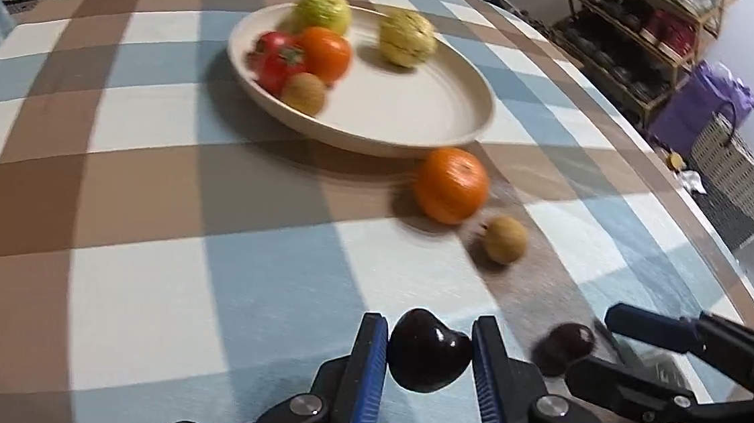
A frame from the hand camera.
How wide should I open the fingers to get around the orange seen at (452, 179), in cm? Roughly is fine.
I'd say 4cm.
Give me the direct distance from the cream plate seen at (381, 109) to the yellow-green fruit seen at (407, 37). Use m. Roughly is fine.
I'd say 0.07m.
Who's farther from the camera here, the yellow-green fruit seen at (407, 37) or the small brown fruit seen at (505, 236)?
Looks like the yellow-green fruit.
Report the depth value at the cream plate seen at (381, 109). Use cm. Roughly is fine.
Roughly 28cm from the viewpoint.
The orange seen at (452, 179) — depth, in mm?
209mm, roughly.
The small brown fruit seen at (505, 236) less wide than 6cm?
yes
